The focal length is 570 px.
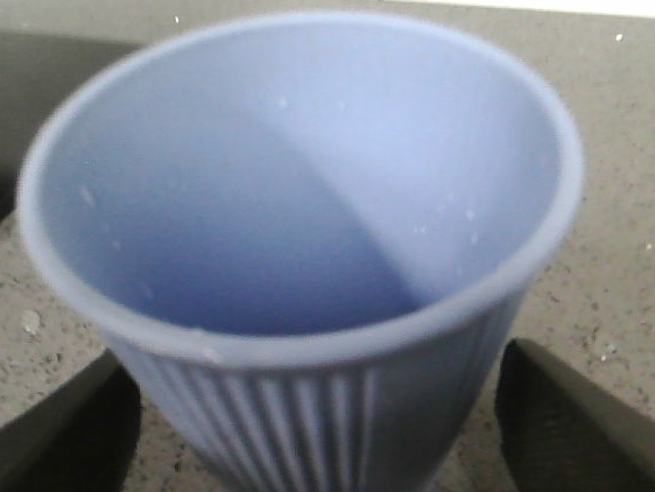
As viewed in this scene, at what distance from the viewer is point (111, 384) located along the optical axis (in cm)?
9.9

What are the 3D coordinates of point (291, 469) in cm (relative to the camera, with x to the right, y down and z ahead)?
(-0.5, 3.3, 8.5)

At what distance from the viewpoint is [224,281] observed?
0.137m

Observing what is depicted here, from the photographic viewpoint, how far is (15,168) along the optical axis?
10.12 inches

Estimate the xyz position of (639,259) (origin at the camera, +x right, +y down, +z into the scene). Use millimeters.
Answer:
(113, 5, 209)

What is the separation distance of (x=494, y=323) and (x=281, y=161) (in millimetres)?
73

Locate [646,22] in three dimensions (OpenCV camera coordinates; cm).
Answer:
(18.8, -13.2, 33.7)

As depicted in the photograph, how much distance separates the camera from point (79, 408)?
3.49 inches

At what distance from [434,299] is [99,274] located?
3.04 inches

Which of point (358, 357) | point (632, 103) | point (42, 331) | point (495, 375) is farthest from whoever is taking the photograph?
point (632, 103)

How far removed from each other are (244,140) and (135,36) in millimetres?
285

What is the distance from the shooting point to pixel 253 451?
0.082m

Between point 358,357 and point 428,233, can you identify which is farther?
point 428,233

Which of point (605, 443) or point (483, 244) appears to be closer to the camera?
point (605, 443)

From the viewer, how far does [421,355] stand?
0.066 metres

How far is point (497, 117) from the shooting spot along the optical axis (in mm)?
101

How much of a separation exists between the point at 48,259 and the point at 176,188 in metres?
0.047

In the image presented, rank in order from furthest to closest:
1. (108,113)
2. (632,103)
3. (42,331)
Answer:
(632,103), (42,331), (108,113)

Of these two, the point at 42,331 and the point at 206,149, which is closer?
the point at 206,149

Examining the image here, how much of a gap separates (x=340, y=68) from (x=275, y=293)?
6.1 centimetres

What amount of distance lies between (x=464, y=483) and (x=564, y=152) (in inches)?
4.23

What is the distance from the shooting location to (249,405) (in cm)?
6.9

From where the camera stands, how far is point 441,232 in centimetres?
12.5
